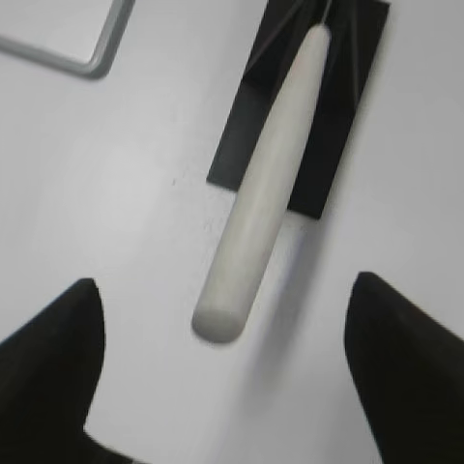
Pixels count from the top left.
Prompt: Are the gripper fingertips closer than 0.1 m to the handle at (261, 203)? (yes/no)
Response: Yes.

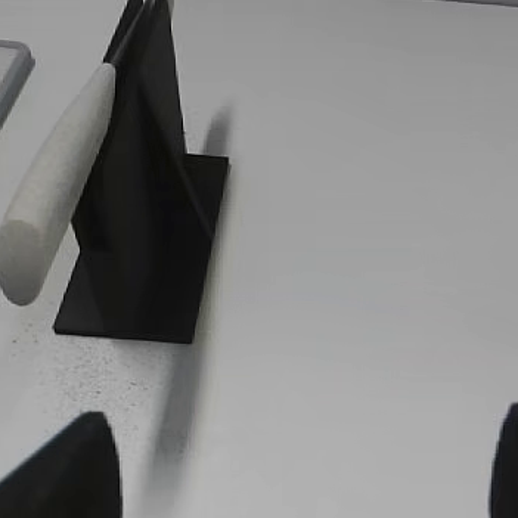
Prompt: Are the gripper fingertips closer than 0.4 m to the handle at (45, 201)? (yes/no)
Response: Yes.

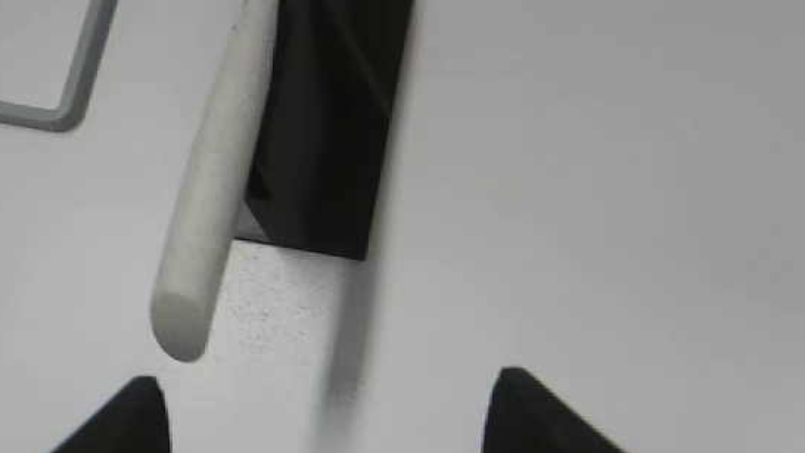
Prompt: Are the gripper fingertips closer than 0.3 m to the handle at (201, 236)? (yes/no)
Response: Yes.

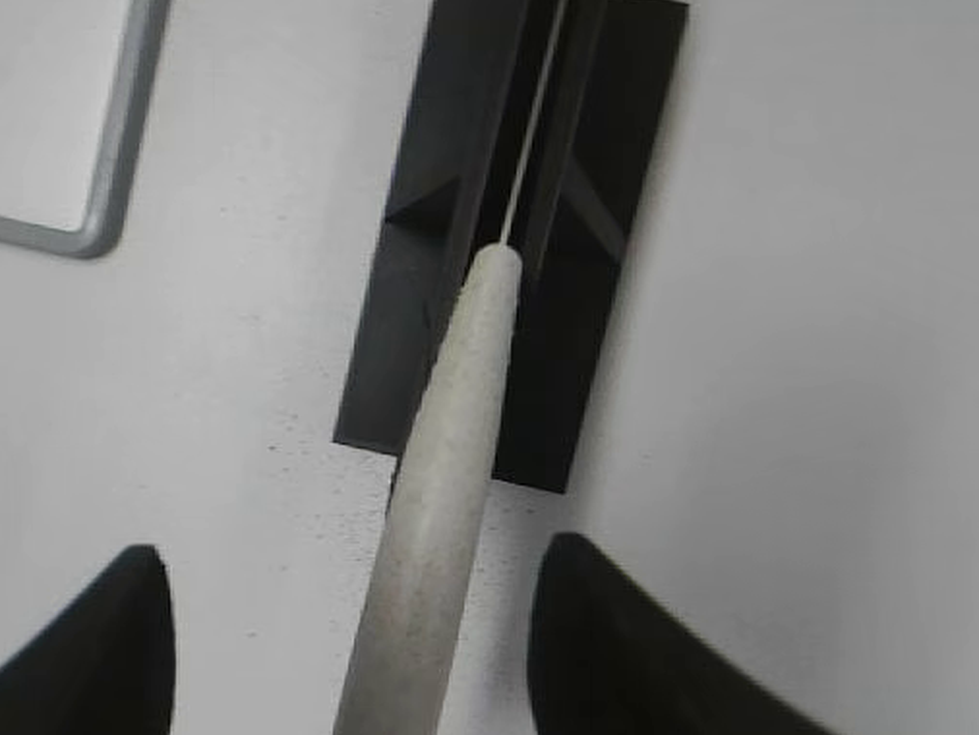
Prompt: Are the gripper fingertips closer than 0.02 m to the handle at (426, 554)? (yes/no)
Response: No.

